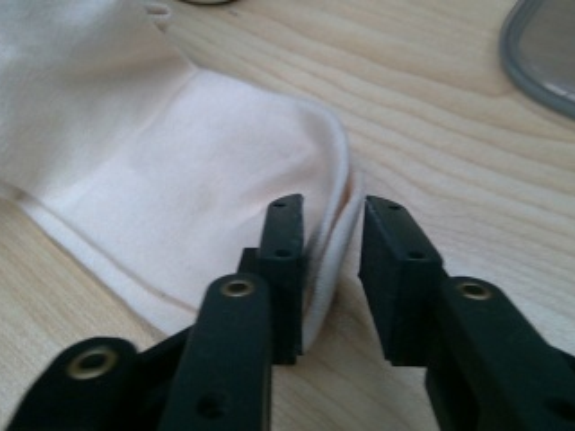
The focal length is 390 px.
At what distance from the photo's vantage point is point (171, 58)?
0.155 meters

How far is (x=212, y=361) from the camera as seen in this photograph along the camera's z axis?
0.054m

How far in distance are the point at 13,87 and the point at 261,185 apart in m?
0.075

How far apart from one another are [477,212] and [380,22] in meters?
0.104

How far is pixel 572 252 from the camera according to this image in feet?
0.387

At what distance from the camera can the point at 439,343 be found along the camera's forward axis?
2.72 inches

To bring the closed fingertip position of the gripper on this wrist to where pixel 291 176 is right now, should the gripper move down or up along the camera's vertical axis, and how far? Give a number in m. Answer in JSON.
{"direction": "up", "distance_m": 0.018}

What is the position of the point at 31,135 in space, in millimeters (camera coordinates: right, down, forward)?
(-80, -25, 124)

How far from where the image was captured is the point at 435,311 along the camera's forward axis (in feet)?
0.230

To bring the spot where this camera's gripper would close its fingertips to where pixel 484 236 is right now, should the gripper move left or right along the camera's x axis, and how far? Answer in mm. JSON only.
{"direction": "right", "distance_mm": 51}

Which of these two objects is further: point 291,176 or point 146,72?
point 146,72

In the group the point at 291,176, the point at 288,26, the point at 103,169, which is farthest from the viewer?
the point at 288,26

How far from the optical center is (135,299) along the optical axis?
11.0 cm

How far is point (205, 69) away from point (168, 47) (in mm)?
25

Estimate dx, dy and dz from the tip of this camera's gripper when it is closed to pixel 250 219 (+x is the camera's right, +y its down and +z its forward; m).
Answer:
(-0.024, -0.005, 0.007)

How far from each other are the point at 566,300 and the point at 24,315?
16.9 cm

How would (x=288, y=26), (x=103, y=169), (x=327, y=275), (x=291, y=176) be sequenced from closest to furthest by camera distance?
(x=327, y=275) → (x=291, y=176) → (x=103, y=169) → (x=288, y=26)

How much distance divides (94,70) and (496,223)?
0.143 meters

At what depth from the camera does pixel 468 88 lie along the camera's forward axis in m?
0.154

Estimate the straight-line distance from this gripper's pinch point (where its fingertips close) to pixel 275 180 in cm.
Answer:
2.5

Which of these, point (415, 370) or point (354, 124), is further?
point (354, 124)

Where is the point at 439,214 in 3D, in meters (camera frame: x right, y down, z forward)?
(0.051, 0.000, 0.129)

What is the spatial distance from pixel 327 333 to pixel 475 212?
0.063m

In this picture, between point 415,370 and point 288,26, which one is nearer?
point 415,370

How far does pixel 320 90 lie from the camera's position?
0.531 ft

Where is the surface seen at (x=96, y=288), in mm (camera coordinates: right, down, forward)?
(-60, 23, 124)

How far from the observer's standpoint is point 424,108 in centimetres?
15.1
